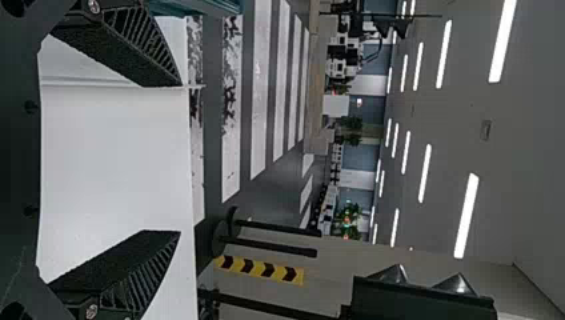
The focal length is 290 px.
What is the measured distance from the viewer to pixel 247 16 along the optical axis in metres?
2.71

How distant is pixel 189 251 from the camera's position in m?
0.64

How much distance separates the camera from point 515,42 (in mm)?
3098

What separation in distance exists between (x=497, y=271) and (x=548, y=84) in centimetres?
170.7

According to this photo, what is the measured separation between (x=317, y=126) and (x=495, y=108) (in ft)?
14.43

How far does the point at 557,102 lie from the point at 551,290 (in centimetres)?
150.8

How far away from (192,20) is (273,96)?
2.07 metres

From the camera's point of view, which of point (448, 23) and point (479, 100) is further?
point (448, 23)

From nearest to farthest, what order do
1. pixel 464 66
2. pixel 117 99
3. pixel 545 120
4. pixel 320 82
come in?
pixel 117 99 < pixel 545 120 < pixel 464 66 < pixel 320 82

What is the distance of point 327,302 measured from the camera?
2.37 meters

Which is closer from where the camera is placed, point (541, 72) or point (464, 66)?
point (541, 72)

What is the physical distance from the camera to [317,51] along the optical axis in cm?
678.4

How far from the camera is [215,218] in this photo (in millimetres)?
2495

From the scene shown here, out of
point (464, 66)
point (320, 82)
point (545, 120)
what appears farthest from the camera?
point (320, 82)

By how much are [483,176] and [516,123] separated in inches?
31.94

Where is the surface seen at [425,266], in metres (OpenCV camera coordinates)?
(1.307, 0.982, 2.623)

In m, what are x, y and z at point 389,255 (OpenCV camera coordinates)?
(1.037, 0.937, 2.787)

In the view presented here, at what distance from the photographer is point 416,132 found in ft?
23.73

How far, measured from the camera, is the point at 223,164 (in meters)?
2.54

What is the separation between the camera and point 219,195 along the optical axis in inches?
99.50

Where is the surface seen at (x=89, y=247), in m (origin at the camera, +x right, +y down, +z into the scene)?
(-0.261, 0.120, 0.389)

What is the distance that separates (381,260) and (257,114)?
199.1cm

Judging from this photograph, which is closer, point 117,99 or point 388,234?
point 117,99
